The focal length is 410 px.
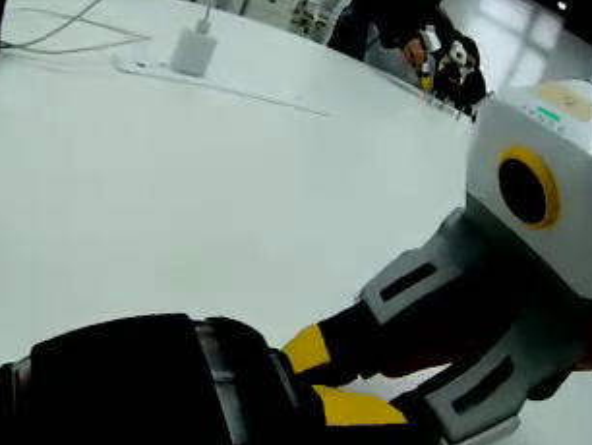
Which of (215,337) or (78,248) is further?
(78,248)

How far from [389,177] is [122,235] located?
36.4 centimetres

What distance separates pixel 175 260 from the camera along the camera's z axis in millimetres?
220

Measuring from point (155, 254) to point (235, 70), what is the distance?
421mm

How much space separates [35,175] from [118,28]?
0.415m

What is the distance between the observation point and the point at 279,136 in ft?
1.422

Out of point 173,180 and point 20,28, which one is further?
point 20,28

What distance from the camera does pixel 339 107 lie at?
65.2 cm

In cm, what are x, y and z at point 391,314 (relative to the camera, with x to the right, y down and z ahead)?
(3.9, 3.5, 15.6)

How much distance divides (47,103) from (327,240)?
0.829 feet

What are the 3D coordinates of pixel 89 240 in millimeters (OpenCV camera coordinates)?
(-109, 11, 197)

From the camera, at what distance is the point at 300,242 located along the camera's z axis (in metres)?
0.295

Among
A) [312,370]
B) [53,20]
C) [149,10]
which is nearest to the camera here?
[312,370]

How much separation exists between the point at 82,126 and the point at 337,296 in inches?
8.90

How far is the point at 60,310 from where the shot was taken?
158mm

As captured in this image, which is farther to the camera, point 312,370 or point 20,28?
point 20,28

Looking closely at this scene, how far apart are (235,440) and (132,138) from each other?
0.888 ft

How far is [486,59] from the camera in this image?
5.162m

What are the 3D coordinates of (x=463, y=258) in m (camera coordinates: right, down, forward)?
(0.069, 0.014, 0.157)

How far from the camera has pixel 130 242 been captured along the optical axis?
212 mm

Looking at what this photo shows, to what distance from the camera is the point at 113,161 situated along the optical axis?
0.855 ft

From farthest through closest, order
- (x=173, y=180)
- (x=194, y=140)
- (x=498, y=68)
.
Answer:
(x=498, y=68) > (x=194, y=140) > (x=173, y=180)

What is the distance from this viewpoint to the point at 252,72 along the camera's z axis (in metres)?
0.589
